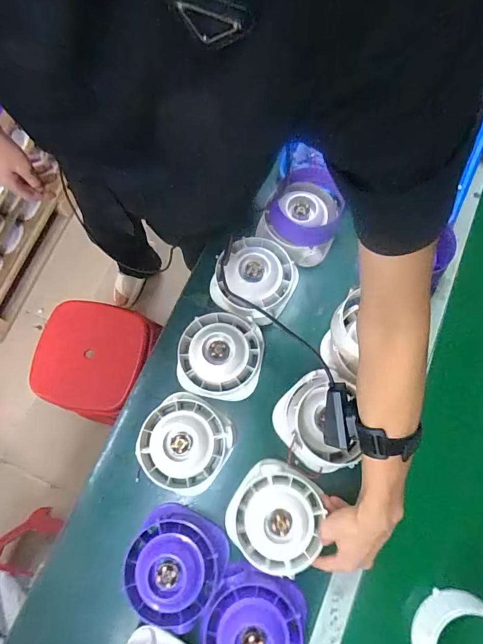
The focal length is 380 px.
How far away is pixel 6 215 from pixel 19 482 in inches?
35.21

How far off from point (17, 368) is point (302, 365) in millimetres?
1230

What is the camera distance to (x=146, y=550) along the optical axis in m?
0.525

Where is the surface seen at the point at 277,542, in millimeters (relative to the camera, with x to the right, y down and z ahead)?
(49, 299, 512)

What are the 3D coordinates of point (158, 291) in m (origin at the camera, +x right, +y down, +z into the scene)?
(-0.307, -0.112, 1.387)

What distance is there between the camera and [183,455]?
540mm

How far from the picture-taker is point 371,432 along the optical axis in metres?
0.380

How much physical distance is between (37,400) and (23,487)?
0.297 metres

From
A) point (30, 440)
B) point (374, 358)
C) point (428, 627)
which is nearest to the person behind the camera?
point (374, 358)

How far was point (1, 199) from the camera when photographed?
1.174 m

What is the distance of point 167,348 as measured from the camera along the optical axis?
0.646m

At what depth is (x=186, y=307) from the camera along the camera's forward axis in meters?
0.668

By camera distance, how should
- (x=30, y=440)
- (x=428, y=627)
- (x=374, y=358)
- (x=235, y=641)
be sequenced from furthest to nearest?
(x=30, y=440)
(x=428, y=627)
(x=235, y=641)
(x=374, y=358)

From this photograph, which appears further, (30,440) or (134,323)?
(30,440)

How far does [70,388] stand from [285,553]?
0.641 metres

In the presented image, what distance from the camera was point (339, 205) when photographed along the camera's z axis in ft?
2.149

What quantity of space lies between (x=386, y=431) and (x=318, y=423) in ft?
0.614

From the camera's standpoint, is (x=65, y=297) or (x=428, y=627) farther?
(x=65, y=297)

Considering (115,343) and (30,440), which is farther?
(30,440)

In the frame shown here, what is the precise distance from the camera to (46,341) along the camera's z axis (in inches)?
37.38

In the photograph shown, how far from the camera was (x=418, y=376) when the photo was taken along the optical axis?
345mm

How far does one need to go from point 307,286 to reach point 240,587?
0.470m

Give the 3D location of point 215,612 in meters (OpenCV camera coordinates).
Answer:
(-0.035, 0.392, 0.508)
